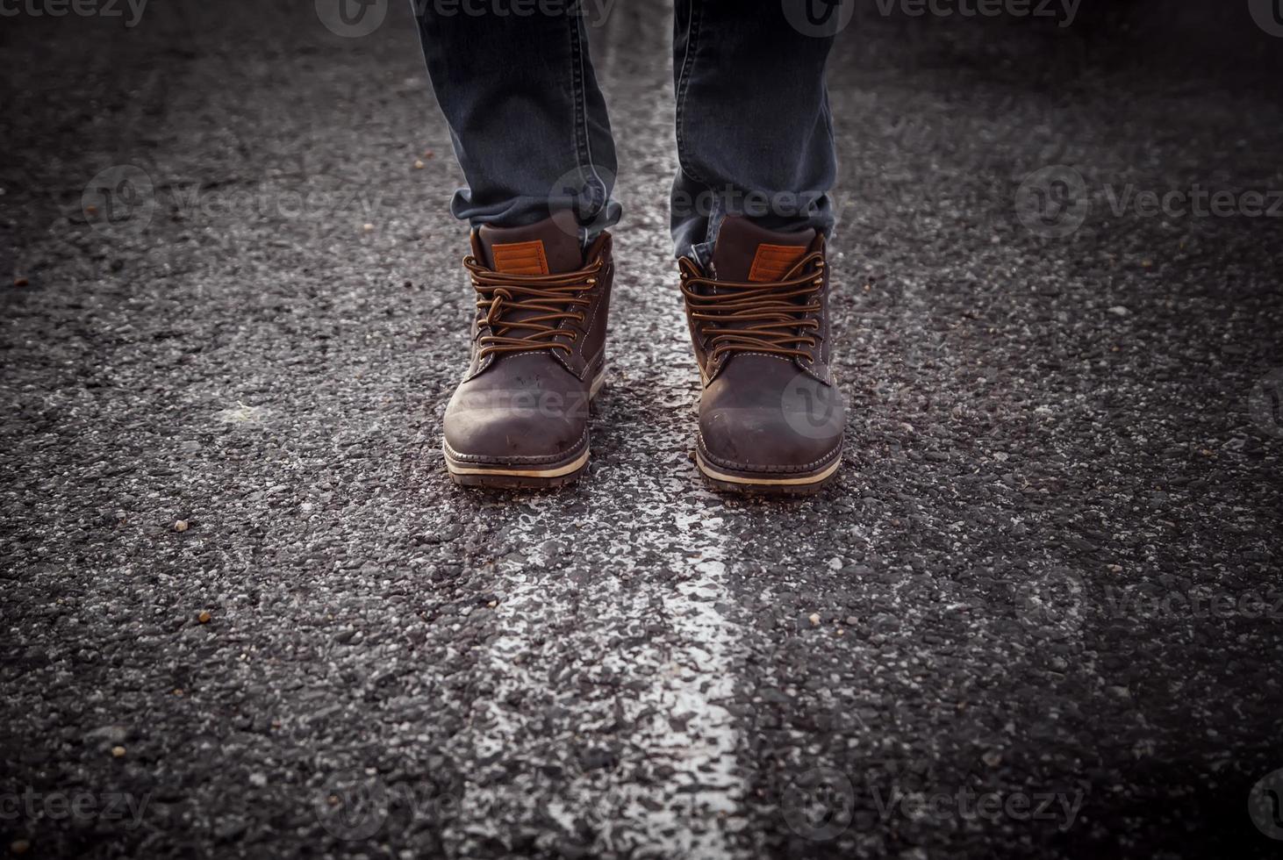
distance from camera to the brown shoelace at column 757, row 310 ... 832 millimeters
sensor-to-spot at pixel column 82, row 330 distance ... 1027 millimeters
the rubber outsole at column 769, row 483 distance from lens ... 805 millimeters
